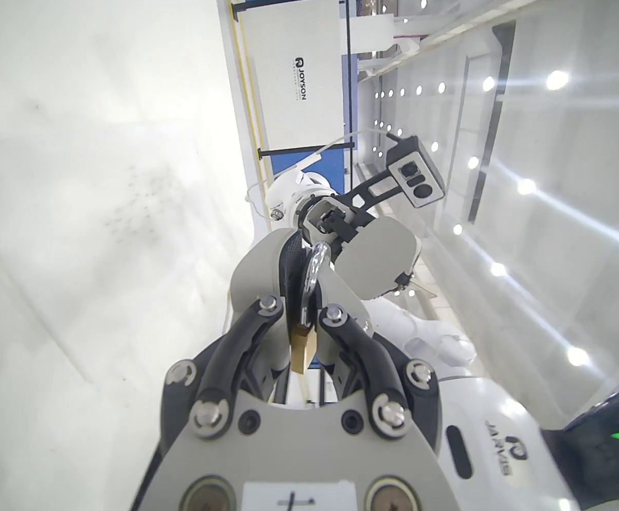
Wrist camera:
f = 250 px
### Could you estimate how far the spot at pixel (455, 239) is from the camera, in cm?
around 639.9cm

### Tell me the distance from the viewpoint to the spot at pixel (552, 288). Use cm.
around 461.9cm

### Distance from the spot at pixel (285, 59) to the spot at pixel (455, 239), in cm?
around 587.2cm

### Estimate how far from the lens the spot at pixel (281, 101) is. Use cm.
around 282.9cm

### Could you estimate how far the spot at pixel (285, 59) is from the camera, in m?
around 2.559m

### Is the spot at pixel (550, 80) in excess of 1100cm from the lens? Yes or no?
no

